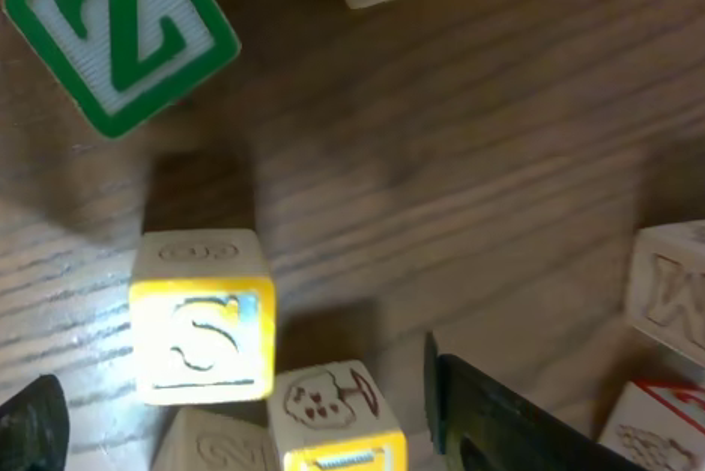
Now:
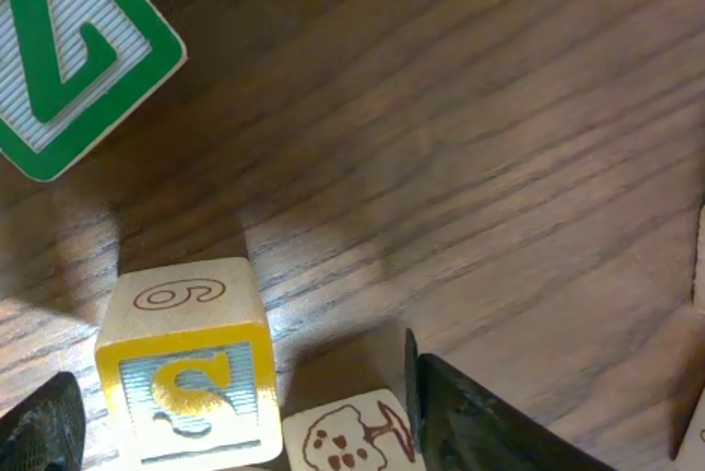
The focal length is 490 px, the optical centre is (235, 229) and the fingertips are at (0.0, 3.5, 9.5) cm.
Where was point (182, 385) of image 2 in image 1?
[198, 325]
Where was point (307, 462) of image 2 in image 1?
[287, 411]
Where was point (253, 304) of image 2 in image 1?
[262, 267]
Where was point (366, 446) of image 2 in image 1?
[337, 402]
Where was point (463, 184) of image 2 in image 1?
[444, 190]
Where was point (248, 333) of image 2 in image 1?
[258, 289]
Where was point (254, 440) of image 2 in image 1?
[249, 379]
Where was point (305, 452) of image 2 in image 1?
[286, 403]
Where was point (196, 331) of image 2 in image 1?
[214, 281]
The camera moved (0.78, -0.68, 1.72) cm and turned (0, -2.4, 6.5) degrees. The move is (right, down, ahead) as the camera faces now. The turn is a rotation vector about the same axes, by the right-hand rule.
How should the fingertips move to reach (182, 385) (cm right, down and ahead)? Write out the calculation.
Same point in image 1: (198, 325)
Lens distortion: small
Without the rotation = (198, 325) rotated by (0, 2.4, -6.5) degrees = (230, 327)
Parallax in y = 327 - 385 = -58 px
Pixels from centre = 327 - 229 = 98 px
Depth = (focal length × move down - pixels from centre × move ahead) / parallax = (490 × (-0.68) - 98 × 1.72) / (-58) = (-333.2 - 168.56) / (-58) = -501.76 / (-58) = 8.7 cm
Right of the camera = (x - centre x) × depth / focal length = (182 - 235) × 8.7 / 490 = -0.9 cm
Down from the camera = (y - centre y) × depth / focal length = (385 - 229) × 8.7 / 490 = 2.8 cm
From the fingertips = (right, down, depth) - fingertips = (-0.9, 2.8, 8.7) - (0.0, 3.5, 9.5) = (-0.9, -0.7, -0.8) cm
Would the fingertips close on that exact spot? yes
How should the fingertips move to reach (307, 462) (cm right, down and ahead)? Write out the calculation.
Same point in image 1: (287, 411)
Lens distortion: small
Without the rotation = (287, 411) rotated by (0, 2.4, -6.5) degrees = (328, 404)
Parallax in y = 404 - 462 = -58 px
Pixels from centre = 404 - 229 = 175 px
Depth = (focal length × move down - pixels from centre × move ahead) / parallax = (490 × (-0.68) - 175 × 1.72) / (-58) = (-333.2 - 301) / (-58) = -634.2 / (-58) = 10.9 cm
Right of the camera = (x - centre x) × depth / focal length = (307 - 235) × 10.9 / 490 = 1.6 cm
Down from the camera = (y - centre y) × depth / focal length = (462 - 229) × 10.9 / 490 = 5.2 cm
From the fingertips = (right, down, depth) - fingertips = (1.6, 5.2, 10.9) - (0.0, 3.5, 9.5) = (1.6, 1.7, 1.4) cm
Would the fingertips close on that exact spot? no
